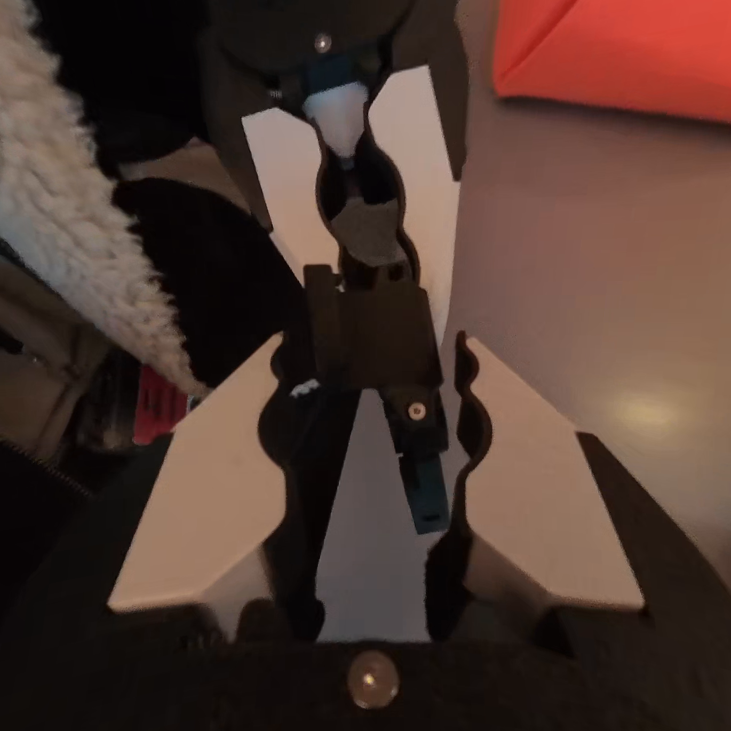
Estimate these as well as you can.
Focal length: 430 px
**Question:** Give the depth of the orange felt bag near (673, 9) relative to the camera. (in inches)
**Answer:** Approx. 12.5in

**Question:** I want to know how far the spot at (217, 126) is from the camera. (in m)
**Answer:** Approx. 0.164m

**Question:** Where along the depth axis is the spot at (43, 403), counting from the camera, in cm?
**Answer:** Approx. 25.6cm

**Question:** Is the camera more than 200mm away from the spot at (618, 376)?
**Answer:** Yes

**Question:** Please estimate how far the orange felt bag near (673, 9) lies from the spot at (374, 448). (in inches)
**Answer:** Approx. 15.3in

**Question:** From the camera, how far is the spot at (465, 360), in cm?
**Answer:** Approx. 12.3cm

